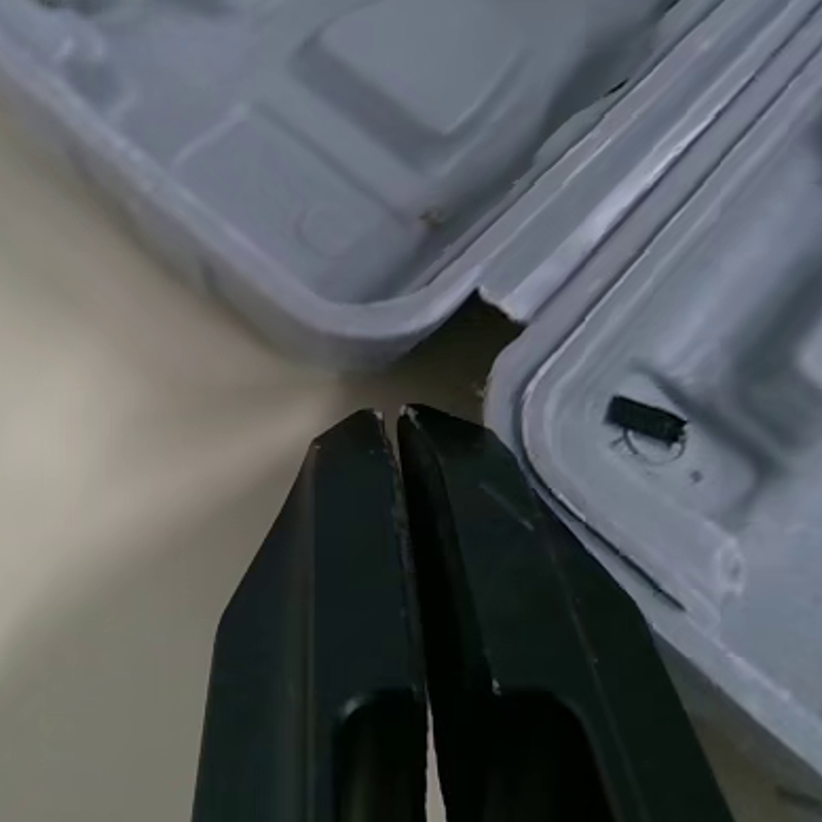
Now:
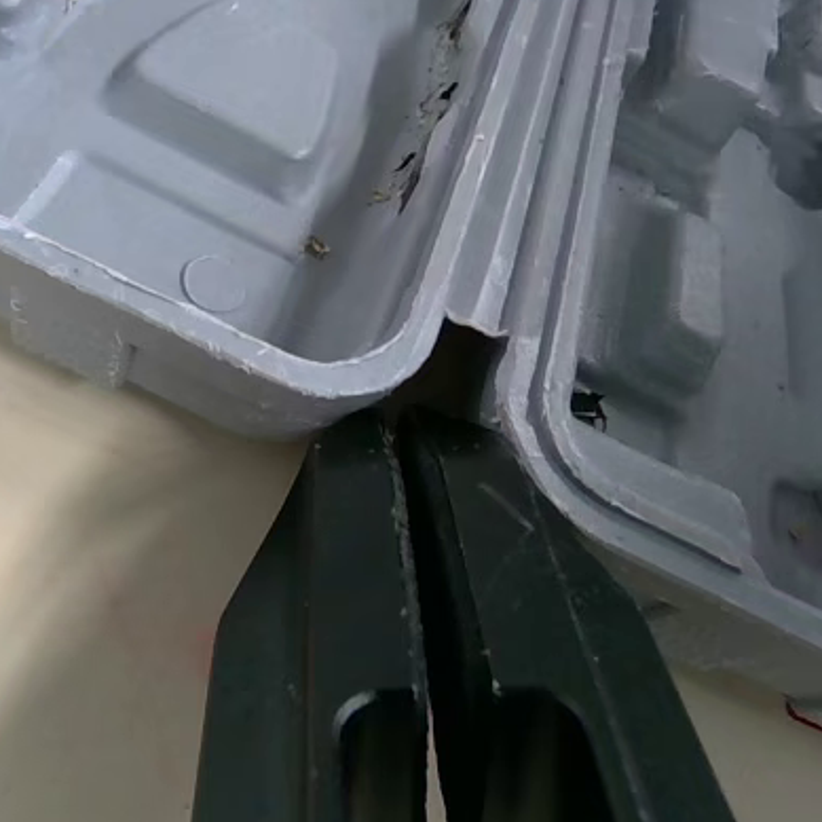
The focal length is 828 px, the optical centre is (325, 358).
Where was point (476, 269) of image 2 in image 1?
moved
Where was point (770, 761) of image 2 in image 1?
out of view
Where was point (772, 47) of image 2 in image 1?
out of view
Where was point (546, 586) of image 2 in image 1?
on the gripper
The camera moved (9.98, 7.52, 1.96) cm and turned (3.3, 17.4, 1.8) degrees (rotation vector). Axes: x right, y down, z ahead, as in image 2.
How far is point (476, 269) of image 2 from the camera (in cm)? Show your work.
Same point in image 1: it moved, so can't triangulate
Estimated depth ~ 8.8 cm
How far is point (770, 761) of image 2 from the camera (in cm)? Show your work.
Same point in image 1: out of view, so can't triangulate
Estimated depth ~ 9.4 cm
